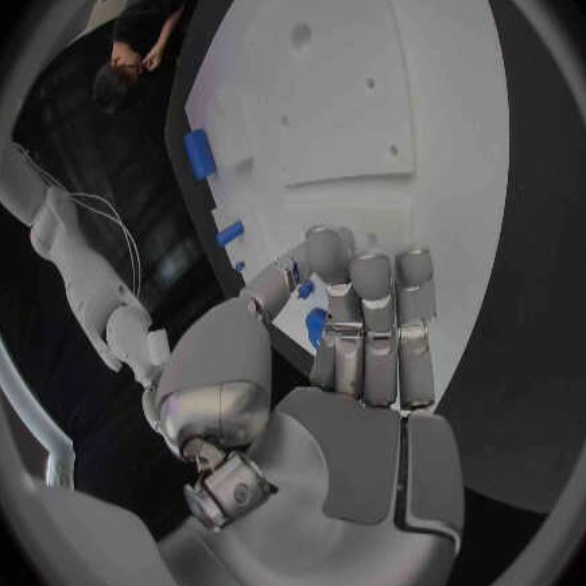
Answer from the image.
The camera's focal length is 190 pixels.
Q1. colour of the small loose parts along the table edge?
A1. Blue

Q2. How far does the camera sit from the board at (380, 96)? Use centimeters. Answer in a sentence.
A2. It's about 6.4 centimetres away.

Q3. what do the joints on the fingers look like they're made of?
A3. They look like shiny metal.

Q4. What's the depth to pixel (414, 107)? Use centimeters. Tell me briefly.
A4. About 6.1 centimetres from the camera.

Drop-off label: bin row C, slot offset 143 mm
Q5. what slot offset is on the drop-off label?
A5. 143 mm

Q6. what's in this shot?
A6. A wrist camera view of a robot hand with its fingers over a pale table, with small parts and a flat panel with holes on it, and a person off to one side.

